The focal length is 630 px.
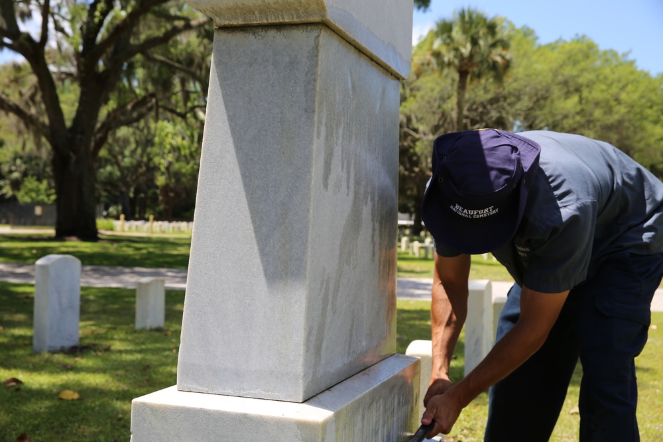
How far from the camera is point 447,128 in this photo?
102 ft

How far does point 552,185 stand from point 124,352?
482 cm

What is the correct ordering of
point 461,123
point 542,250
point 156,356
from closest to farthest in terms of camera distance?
1. point 542,250
2. point 156,356
3. point 461,123

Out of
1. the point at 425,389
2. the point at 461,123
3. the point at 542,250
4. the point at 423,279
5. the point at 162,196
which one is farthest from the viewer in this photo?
the point at 162,196

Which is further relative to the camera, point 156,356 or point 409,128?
point 409,128

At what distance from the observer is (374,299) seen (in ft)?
7.54

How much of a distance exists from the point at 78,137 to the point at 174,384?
56.4ft

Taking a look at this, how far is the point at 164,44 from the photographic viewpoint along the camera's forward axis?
66.6ft

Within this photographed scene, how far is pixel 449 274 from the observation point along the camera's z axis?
2639 mm

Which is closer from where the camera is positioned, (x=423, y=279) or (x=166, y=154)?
(x=423, y=279)

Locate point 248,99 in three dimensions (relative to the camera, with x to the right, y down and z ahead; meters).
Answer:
(-0.23, -0.34, 1.76)

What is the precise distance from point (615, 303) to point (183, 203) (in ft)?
164

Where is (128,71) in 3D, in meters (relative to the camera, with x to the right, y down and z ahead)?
(-7.00, -5.18, 21.84)

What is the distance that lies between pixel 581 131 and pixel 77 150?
22.0 m

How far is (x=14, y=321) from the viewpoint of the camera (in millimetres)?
7238

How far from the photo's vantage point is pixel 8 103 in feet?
62.5

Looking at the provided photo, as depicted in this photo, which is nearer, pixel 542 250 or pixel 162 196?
pixel 542 250

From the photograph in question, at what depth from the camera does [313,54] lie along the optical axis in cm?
172

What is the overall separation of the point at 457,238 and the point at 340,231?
44 cm

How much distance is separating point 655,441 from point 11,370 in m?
4.76

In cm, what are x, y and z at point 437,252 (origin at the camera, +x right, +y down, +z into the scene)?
(43, 13, 258)

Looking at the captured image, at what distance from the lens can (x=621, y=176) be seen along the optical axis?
245cm

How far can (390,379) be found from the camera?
222 centimetres
